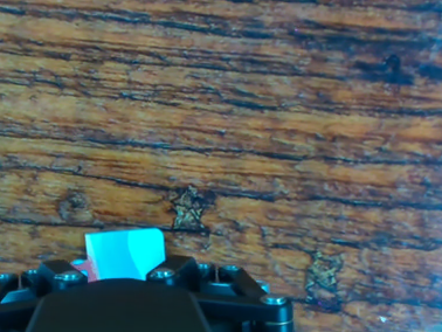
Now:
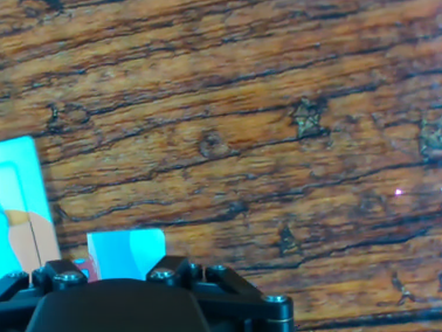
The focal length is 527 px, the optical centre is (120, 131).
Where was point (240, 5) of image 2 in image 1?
[150, 61]
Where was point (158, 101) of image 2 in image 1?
[28, 139]
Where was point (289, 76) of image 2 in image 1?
[182, 157]
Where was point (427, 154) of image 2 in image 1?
[312, 292]
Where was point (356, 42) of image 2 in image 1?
[265, 142]
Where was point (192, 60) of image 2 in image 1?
[80, 105]
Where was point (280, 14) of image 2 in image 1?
[191, 85]
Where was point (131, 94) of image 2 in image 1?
[0, 122]
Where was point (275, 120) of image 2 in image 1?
[152, 202]
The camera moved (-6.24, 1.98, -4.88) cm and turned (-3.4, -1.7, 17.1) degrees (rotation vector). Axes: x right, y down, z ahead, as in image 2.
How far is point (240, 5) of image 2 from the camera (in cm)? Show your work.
Same point in image 1: (150, 61)
Lens distortion: small
Corrected for the turn = (150, 61) rotated by (3.4, 1.7, -17.1) degrees = (139, 21)
Parallax in x = 139 - 240 = -101 px
Pixels from centre = 139 - 120 = 19 px
Depth = (focal length · move right - pixels from centre · move ahead) / parallax = (527 · (-6.24) - 19 · (-4.88)) / (-101) = (-3288.48 - (-92.72)) / (-101) = -3195.76 / (-101) = 31.6 cm
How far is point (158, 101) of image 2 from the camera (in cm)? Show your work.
Same point in image 1: (28, 139)
Lens distortion: small
Corrected for the turn = (28, 139) rotated by (3.4, 1.7, -17.1) degrees = (46, 132)
Parallax in x = 46 - 158 = -112 px
Pixels from centre = 46 - 120 = -74 px
Depth = (focal length · move right - pixels from centre · move ahead) / parallax = (527 · (-6.24) - (-74) · (-4.88)) / (-112) = (-3288.48 - 361.12) / (-112) = -3649.6 / (-112) = 32.6 cm
